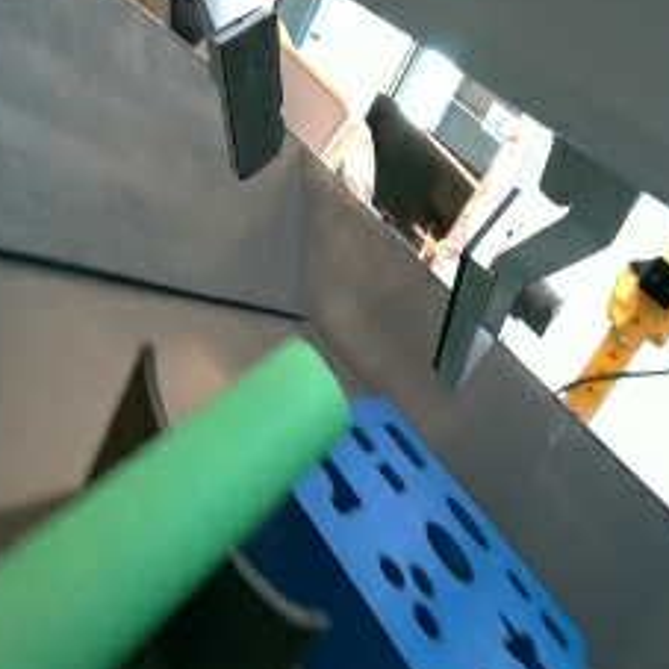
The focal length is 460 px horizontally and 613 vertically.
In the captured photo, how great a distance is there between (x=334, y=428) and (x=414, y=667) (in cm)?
10.0

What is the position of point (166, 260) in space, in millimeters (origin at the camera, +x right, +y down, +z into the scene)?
(-160, -53, 433)

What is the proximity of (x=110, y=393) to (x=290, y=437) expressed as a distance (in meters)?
0.17

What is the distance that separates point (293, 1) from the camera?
421.0 centimetres

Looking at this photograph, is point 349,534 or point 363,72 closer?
point 349,534

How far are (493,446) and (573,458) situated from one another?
0.08m

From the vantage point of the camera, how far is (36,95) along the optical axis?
33.8 cm

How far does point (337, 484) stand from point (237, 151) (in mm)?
199

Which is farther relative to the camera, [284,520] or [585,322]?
[585,322]

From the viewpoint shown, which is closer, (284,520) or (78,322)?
(284,520)

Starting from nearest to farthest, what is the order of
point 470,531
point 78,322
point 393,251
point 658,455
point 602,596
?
point 78,322, point 470,531, point 602,596, point 393,251, point 658,455

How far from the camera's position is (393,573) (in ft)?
0.89

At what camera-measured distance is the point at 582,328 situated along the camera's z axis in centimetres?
270.1

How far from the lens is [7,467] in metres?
0.21

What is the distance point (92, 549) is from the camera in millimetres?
144

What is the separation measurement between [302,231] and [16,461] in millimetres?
486

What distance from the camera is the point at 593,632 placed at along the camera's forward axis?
482mm

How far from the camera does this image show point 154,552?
150 mm

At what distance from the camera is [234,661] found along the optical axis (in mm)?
176

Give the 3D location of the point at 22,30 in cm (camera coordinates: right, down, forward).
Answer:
(-23.2, -17.0, 33.3)

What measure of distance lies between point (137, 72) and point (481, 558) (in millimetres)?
440

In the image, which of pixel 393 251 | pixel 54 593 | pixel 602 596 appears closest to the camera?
pixel 54 593

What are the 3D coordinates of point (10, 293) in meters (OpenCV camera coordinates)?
(-0.212, -0.020, 0.294)
